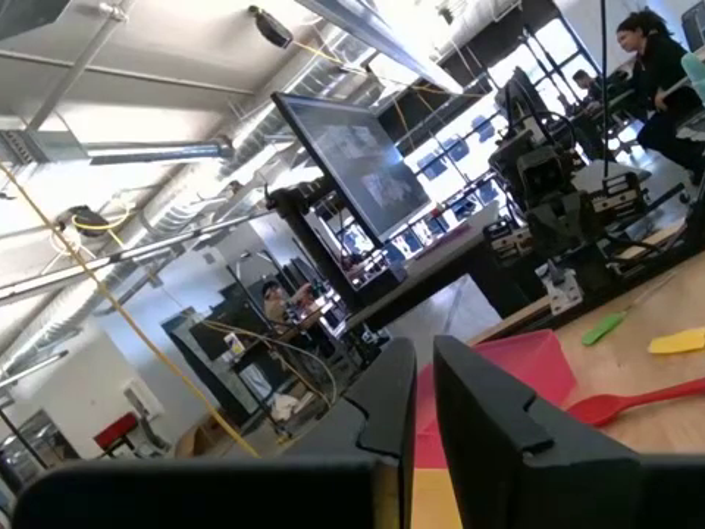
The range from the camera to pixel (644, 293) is 63.3 cm.
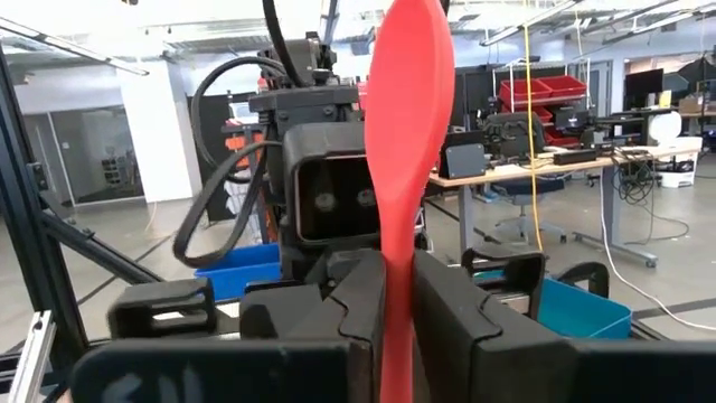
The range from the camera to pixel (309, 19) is 420.4 cm.
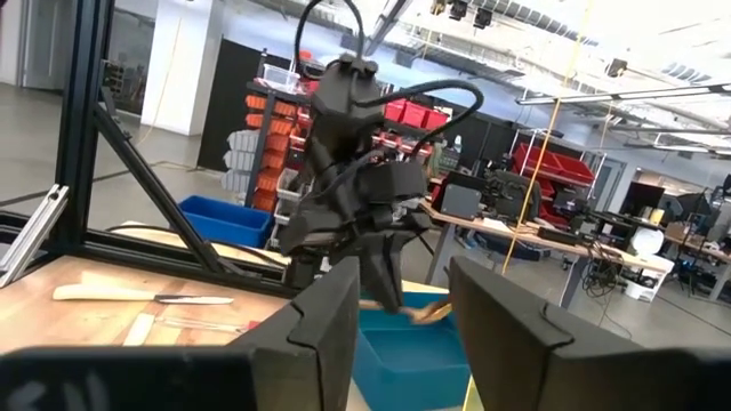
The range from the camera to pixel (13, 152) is 324.2 cm.
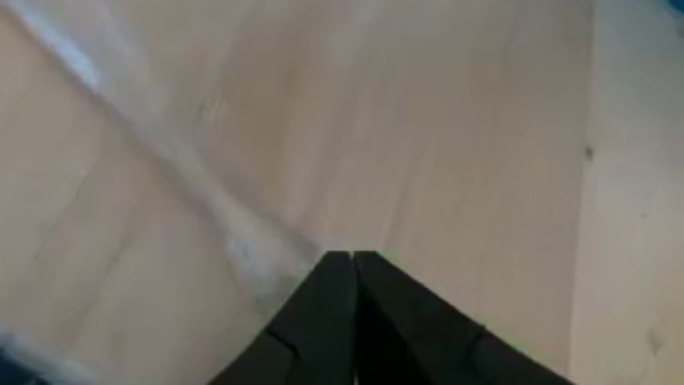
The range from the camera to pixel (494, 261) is 14.4 cm.
